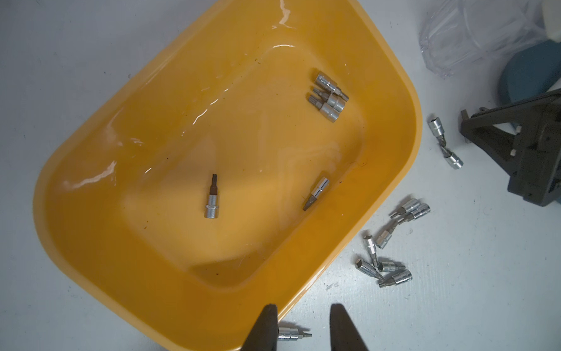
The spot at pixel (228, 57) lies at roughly 179mm from the camera.
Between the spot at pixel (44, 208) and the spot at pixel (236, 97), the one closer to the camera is the spot at pixel (44, 208).
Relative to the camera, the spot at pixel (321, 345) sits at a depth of 220mm.
